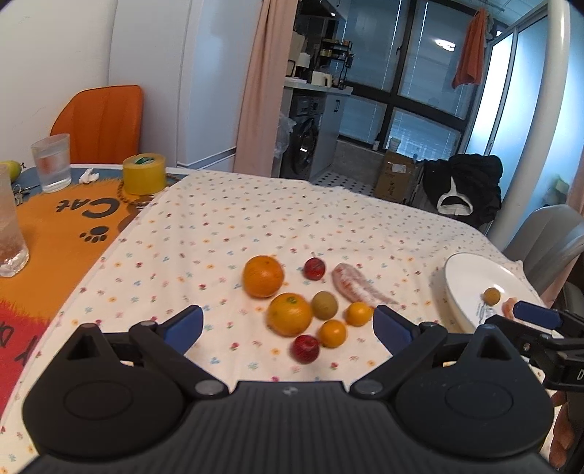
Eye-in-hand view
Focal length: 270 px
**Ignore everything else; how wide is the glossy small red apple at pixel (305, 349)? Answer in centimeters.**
2.4 centimeters.

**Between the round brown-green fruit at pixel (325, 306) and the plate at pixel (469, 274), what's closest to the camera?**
The round brown-green fruit.

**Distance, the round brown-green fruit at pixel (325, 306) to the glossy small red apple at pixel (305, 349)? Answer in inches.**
2.2 inches.

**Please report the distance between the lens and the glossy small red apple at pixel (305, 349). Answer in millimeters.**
213 millimeters.

